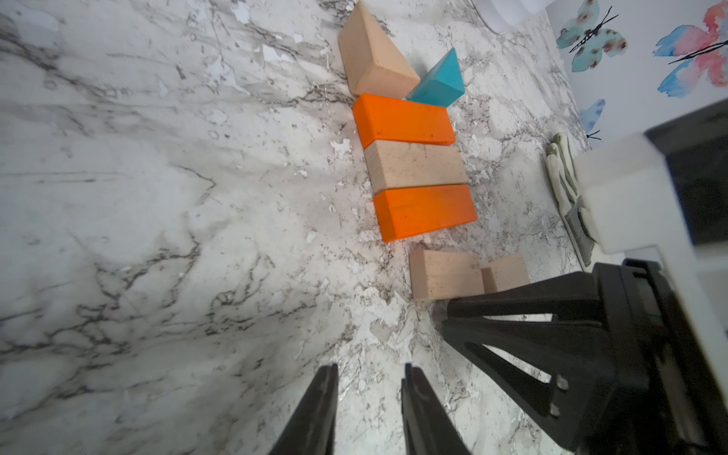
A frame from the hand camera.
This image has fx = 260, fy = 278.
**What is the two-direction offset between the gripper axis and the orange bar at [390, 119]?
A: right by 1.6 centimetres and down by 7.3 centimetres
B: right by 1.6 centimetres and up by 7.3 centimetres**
B

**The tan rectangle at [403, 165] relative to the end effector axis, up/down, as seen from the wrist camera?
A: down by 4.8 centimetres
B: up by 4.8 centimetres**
B

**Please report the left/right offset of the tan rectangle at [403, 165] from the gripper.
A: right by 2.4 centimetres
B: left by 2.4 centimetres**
A

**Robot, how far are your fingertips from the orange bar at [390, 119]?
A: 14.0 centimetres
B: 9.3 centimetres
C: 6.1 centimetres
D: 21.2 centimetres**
A

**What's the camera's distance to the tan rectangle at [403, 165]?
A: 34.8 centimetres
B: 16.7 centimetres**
B

